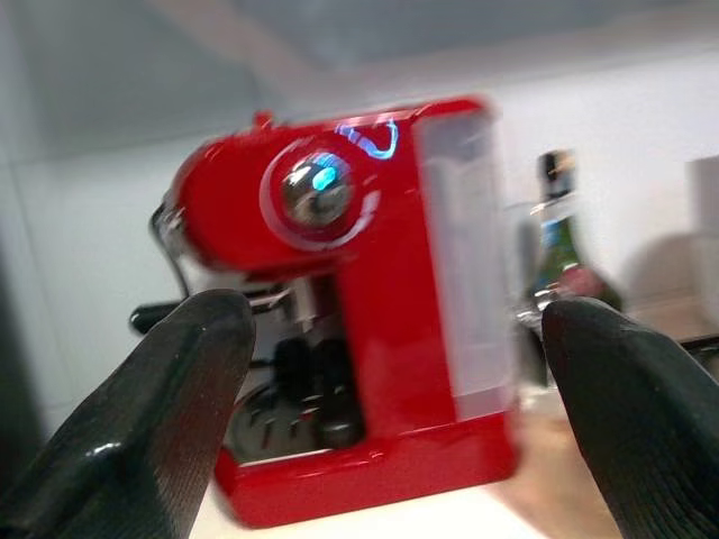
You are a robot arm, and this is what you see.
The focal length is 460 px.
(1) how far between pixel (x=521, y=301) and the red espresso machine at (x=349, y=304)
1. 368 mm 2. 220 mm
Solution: 2
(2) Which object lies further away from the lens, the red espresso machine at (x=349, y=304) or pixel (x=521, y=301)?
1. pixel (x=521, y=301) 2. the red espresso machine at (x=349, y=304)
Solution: 1
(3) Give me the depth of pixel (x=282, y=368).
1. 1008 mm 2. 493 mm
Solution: 2
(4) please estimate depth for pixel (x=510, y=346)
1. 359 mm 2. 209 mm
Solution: 1
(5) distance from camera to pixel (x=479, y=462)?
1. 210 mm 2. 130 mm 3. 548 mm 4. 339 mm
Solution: 4
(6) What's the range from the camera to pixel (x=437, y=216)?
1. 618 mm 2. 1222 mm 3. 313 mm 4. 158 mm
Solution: 3
